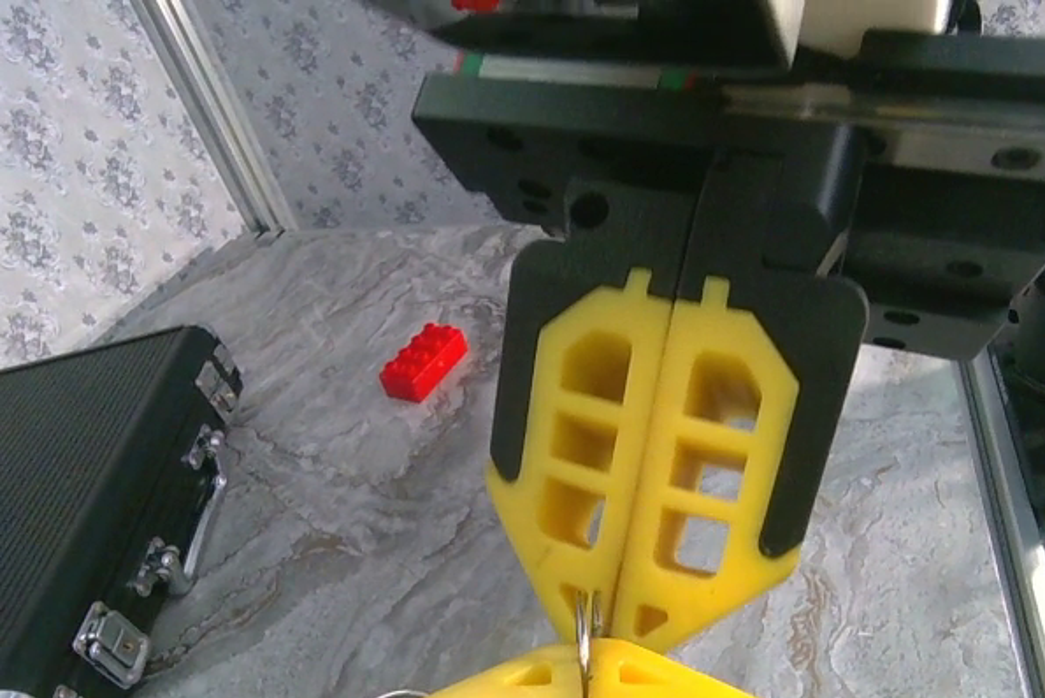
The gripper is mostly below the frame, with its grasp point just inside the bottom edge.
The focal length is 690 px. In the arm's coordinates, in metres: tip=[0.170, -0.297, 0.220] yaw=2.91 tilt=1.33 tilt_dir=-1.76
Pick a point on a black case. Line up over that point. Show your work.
Black case: at (111, 429)
Where the gripper would land: below the image
Offset right in the image: about -0.301 m
Offset up in the image: about 0.254 m
Image right, in the arm's axes = (cos(yaw), sin(yaw)) = (cos(2.91), sin(2.91)) = (-0.973, 0.230)
Image up, in the arm's axes = (-sin(yaw), cos(yaw)) = (-0.230, -0.973)
Move = offset right * image right + offset up * image up = -0.301 * (-0.973, 0.230) + 0.254 * (-0.230, -0.973) = (0.234, -0.316) m
Goal = tip + move = (0.170, -0.297) + (0.234, -0.316) = (0.404, -0.613) m
Length of the move = sqrt(0.234^2 + (-0.316)^2) = 0.393 m
Lined up before the move (within 0.02 m)? 0.393 >= 0.02, so no
